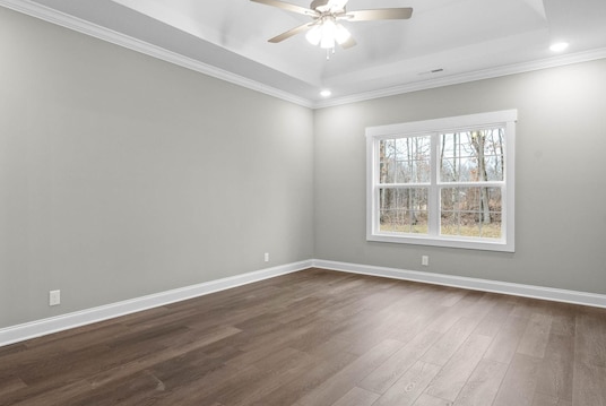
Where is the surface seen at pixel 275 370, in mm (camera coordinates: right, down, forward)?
(-187, 1122, 2581)

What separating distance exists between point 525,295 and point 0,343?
5.13 metres

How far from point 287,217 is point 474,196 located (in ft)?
8.48

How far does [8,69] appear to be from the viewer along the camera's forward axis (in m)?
2.98

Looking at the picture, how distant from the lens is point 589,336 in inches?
127

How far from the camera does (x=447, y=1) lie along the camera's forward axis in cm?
395

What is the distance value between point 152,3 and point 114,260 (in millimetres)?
2376

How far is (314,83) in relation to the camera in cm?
526

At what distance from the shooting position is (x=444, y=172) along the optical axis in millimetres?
5130

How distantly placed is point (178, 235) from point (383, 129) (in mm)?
3196

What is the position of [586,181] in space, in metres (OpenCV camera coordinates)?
(3.03, -0.23, 4.12)

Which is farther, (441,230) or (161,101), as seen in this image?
(441,230)

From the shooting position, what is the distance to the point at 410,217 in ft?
17.8

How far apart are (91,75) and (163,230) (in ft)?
5.42

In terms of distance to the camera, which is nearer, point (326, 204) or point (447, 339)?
point (447, 339)

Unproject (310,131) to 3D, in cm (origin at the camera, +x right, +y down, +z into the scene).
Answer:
(12, -116, 621)

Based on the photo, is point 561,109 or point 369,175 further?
point 369,175

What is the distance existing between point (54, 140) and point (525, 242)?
4951 millimetres

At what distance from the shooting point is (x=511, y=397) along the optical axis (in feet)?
7.40

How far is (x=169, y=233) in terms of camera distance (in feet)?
13.6

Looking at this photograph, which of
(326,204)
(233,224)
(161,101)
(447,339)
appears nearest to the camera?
(447,339)

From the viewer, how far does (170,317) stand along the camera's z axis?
3687mm

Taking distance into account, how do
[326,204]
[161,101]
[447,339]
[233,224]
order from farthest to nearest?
[326,204] > [233,224] > [161,101] > [447,339]
